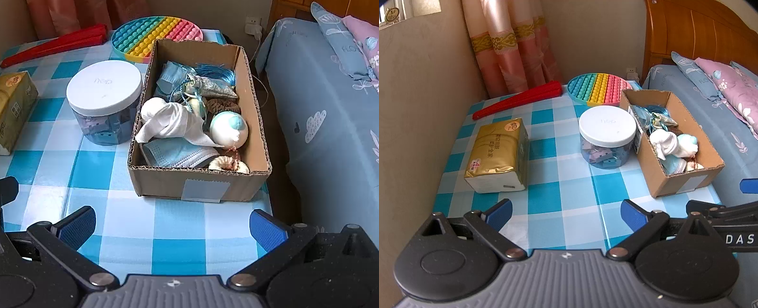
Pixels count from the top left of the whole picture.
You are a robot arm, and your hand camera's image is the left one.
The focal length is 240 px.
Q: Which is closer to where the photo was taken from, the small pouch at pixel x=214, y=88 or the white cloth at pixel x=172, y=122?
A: white cloth
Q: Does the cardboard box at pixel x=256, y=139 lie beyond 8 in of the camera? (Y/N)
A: Y.
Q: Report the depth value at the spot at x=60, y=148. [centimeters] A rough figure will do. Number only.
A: 30
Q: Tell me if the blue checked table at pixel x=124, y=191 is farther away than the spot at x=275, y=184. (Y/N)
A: N.
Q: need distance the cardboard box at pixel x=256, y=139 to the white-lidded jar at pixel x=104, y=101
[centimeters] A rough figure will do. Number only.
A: 18
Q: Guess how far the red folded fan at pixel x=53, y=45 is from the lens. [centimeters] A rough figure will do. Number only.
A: 44
